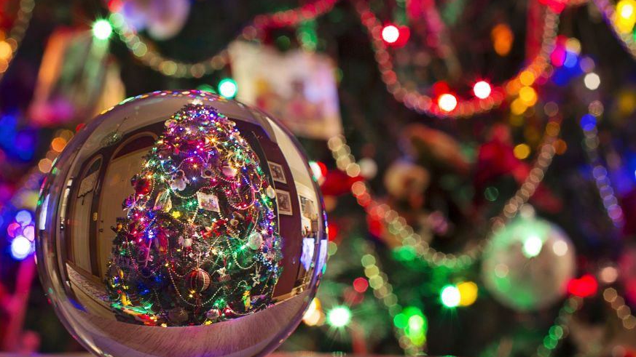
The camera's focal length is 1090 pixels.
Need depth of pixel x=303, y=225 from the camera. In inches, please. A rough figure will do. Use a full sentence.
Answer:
In this image, the depth of pixel x=303, y=225 is roughly 13 inches.
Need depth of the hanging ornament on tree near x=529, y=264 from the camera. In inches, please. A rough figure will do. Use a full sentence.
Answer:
In this image, the depth of the hanging ornament on tree near x=529, y=264 is roughly 30 inches.
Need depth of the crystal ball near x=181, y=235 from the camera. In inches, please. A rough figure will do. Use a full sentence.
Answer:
In this image, the depth of the crystal ball near x=181, y=235 is roughly 12 inches.
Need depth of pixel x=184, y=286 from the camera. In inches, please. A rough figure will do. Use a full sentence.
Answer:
In this image, the depth of pixel x=184, y=286 is roughly 12 inches.
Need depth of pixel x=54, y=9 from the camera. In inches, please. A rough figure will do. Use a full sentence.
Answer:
In this image, the depth of pixel x=54, y=9 is roughly 32 inches.
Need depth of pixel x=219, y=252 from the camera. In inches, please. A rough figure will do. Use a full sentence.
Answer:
In this image, the depth of pixel x=219, y=252 is roughly 12 inches.
